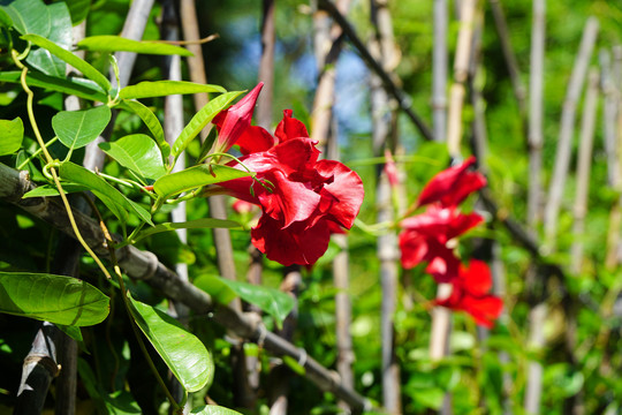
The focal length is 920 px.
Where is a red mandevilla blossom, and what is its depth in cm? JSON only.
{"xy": [296, 194], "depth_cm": 48.5}
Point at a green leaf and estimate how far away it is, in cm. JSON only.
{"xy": [130, 46], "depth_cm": 55.4}
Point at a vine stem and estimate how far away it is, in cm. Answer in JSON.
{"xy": [51, 160], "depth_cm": 48.0}
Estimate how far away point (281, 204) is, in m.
0.491
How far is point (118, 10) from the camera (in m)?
0.654
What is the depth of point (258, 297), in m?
0.628
